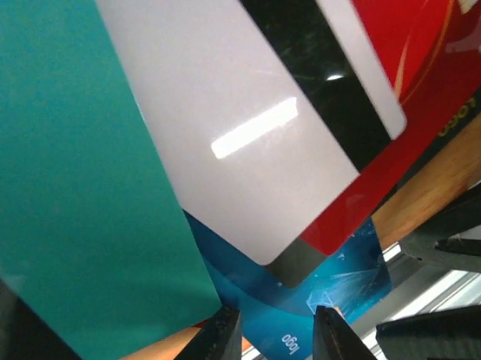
Prompt: Which should a helper touch first if told to work through the objects from left to right in this photo, the blue card at x=350, y=281 or the teal card at x=99, y=253?
Response: The teal card.

Prompt: Going to the teal card at x=99, y=253 after the blue card at x=350, y=281, would the gripper head right or left?
Response: Left.

